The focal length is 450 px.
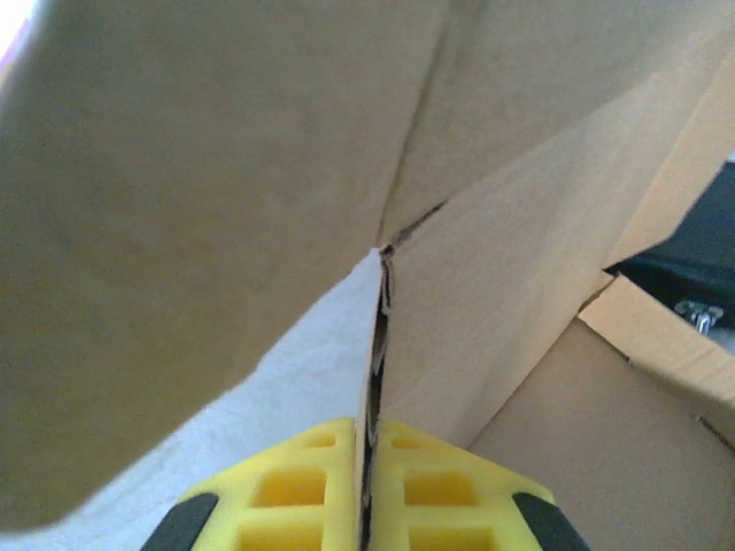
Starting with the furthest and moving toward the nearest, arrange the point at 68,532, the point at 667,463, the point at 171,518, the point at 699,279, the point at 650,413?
the point at 699,279 > the point at 650,413 > the point at 667,463 > the point at 68,532 > the point at 171,518

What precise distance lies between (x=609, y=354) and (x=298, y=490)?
0.338 metres

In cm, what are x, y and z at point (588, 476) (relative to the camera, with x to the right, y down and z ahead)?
(14.2, 12.5, 27.9)

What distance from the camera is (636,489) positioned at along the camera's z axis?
0.274m

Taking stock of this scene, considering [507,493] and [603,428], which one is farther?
[603,428]

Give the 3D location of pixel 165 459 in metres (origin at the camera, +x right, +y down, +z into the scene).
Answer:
(-0.127, 0.119, 0.291)

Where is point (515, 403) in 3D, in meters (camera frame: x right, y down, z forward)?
(0.107, 0.088, 0.311)

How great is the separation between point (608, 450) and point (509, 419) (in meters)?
0.064

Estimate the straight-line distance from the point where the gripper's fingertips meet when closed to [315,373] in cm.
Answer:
25.5

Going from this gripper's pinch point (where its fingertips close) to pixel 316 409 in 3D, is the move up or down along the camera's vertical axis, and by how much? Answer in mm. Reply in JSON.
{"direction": "down", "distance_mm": 59}

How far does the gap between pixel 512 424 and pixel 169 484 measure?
225 mm

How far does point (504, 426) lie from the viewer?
30.0 cm

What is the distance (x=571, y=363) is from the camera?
13.20 inches

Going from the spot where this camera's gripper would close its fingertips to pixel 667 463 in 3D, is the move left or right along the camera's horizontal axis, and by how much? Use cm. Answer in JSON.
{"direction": "right", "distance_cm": 19.6}

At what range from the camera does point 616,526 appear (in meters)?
0.260

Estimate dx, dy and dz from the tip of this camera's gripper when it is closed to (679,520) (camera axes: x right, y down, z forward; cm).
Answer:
(18.7, 10.8, 17.0)

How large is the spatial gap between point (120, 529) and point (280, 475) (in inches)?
10.13

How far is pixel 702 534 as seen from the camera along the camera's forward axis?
0.259m

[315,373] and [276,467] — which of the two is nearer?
[276,467]

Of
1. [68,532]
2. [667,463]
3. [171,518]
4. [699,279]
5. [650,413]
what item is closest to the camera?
[171,518]

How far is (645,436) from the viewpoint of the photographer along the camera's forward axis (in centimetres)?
29.8

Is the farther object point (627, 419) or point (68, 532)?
point (627, 419)

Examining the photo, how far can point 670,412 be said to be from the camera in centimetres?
31.0

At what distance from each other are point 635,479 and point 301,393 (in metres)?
0.225

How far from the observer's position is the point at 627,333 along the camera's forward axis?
0.331 meters

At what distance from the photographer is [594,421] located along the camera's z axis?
11.98 inches
